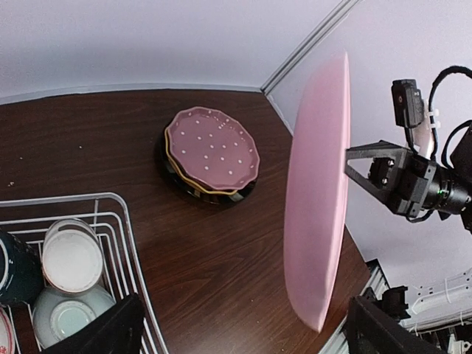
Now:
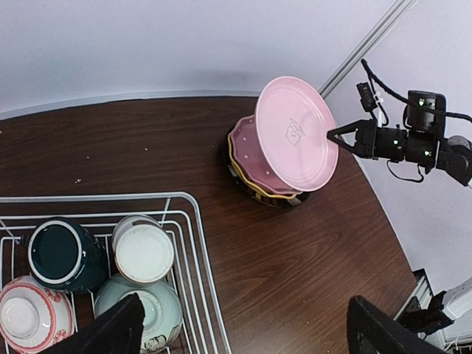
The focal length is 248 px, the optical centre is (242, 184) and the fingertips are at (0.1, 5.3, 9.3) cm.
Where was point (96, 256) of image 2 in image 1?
[27, 265]
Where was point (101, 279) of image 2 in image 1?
[35, 290]
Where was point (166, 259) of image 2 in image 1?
[94, 267]
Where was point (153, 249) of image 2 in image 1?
[81, 256]
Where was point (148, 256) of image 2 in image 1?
[75, 264]
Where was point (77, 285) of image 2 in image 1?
[9, 297]
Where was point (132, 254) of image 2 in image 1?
[59, 262]
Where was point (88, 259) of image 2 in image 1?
[16, 269]
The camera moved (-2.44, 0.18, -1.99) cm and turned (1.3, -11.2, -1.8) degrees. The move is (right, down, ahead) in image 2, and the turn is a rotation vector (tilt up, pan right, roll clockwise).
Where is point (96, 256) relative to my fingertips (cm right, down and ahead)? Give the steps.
Match in image 1: (27, 265)
Lens distortion: too large to triangulate
Depth by eye ≈ 24.7 cm
Right of the camera ≈ -16.9 cm
Down from the camera ≈ 8.4 cm
From the fingertips = (right, down, depth) - fingertips = (-16.9, 8.4, 24.7) - (0.1, 5.3, 9.3) = (-17.0, 3.1, 15.4) cm
Is that point where the fingertips would close? no
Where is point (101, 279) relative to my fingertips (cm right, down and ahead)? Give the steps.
Match in image 1: (35, 290)
Lens distortion: too large to triangulate
Depth by eye ≈ 26.6 cm
Right of the camera ≈ -18.0 cm
Down from the camera ≈ 12.2 cm
From the fingertips = (right, down, depth) - fingertips = (-18.0, 12.2, 26.6) - (0.1, 5.3, 9.3) = (-18.1, 6.9, 17.3) cm
Is that point where the fingertips would close? no
